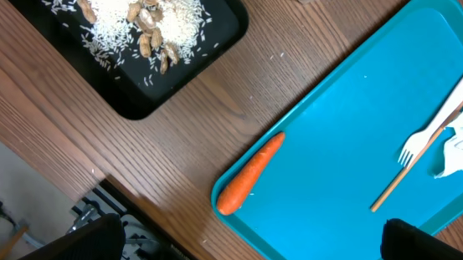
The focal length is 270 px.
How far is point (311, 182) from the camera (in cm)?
39.0
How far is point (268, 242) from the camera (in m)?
0.412
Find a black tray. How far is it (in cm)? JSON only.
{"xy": [132, 97], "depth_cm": 34.2}
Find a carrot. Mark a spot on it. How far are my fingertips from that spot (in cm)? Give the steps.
Where the fingertips would meet: pixel (251, 229), depth ≈ 9.5 cm
Carrot: pixel (237, 191), depth ≈ 35.9 cm
Ahead = object depth − fingertip depth = 35.9 − 9.5 = 26.4 cm
Right of the fingertips ≈ -2.1 cm
Down from the fingertips ≈ 4.3 cm
Total distance = √(ahead² + right² + down²) = √(26.4² + (-2.1)² + 4.3²) = 26.8 cm
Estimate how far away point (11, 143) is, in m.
0.347
